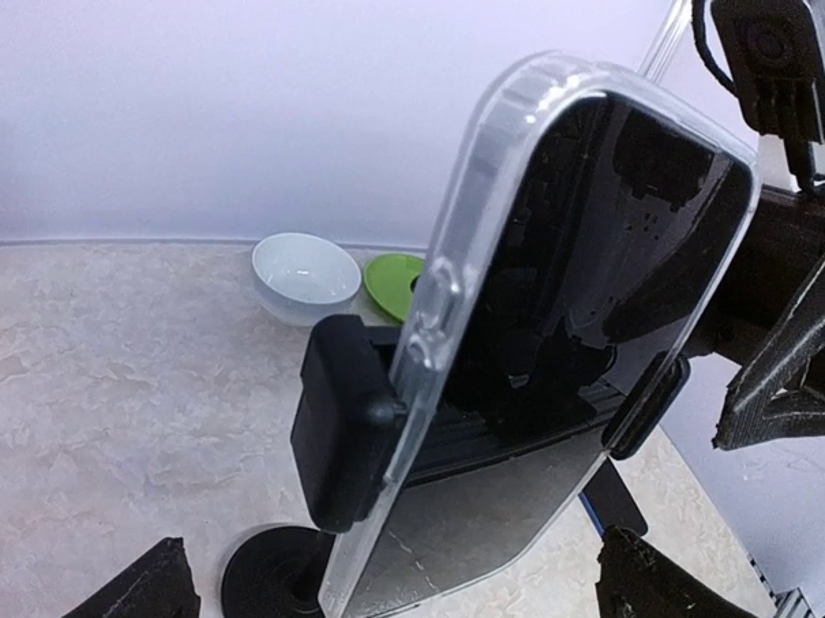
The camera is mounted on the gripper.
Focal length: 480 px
lateral correction for the stand near 274,573: Left: 83 mm.
the stand near 274,573 vertical misalignment, end effector frame: Down: 204 mm.
camera depth of the stand near 274,573: 306 mm.
